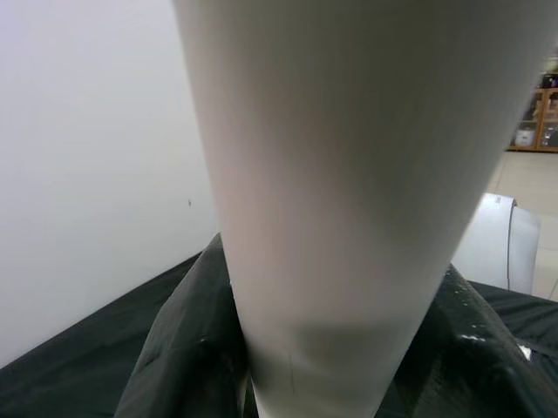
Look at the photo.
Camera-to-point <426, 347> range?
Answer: 6 centimetres
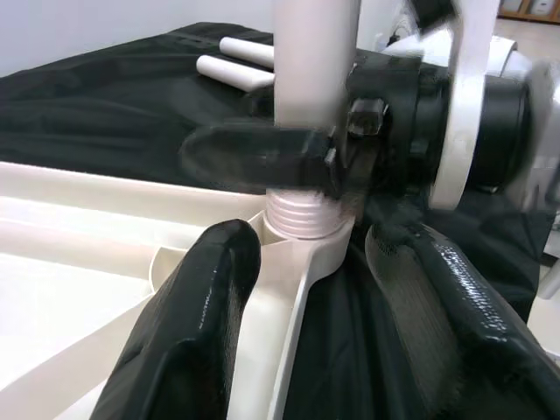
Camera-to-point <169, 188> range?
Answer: 21 centimetres
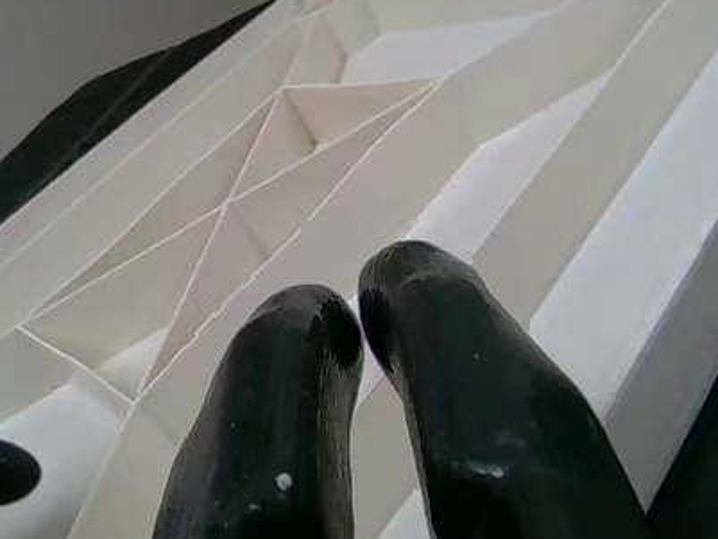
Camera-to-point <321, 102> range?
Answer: 31 centimetres
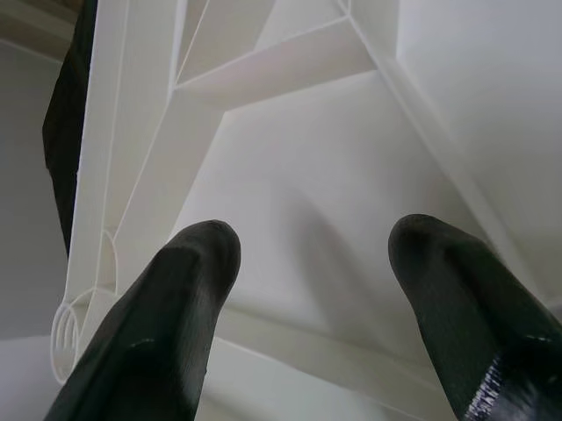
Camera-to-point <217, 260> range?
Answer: 8 centimetres
